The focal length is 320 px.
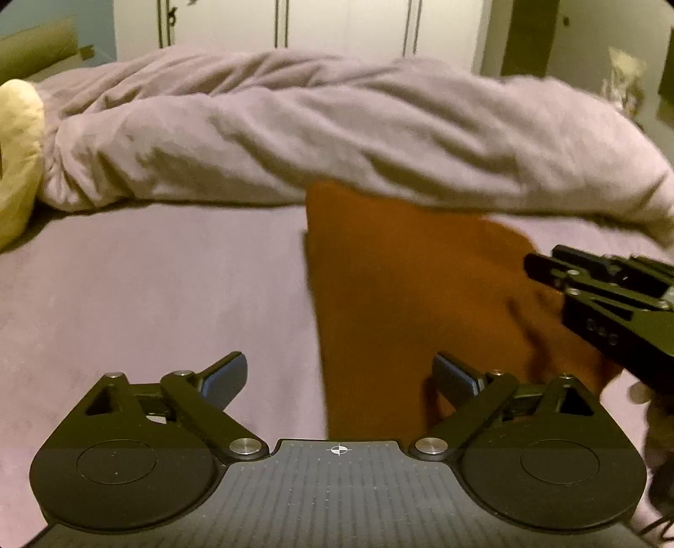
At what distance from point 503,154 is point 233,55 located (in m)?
0.48

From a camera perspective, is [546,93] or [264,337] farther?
[546,93]

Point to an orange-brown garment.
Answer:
(400, 295)

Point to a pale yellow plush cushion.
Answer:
[17,160]

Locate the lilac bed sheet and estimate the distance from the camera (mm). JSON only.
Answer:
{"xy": [148, 295], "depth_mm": 264}

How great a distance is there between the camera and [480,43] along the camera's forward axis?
148.5 centimetres

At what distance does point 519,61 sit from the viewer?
2.45m

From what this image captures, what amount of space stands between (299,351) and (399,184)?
230 millimetres

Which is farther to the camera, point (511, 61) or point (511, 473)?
point (511, 61)

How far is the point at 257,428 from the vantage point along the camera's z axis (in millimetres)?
190

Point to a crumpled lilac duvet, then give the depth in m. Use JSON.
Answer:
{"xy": [316, 139], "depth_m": 0.341}

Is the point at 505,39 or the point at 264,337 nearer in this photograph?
the point at 264,337

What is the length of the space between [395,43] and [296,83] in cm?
168.4

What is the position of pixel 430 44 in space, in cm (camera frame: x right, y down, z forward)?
(59.0, -149.4, 154.3)

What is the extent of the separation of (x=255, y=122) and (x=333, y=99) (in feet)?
0.35

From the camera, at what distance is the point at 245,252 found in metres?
0.31

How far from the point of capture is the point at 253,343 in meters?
0.24

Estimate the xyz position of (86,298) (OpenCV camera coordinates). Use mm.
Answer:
(-265, 21, 252)

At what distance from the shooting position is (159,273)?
11.18 inches

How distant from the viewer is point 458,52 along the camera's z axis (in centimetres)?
155.7

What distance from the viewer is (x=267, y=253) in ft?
1.03
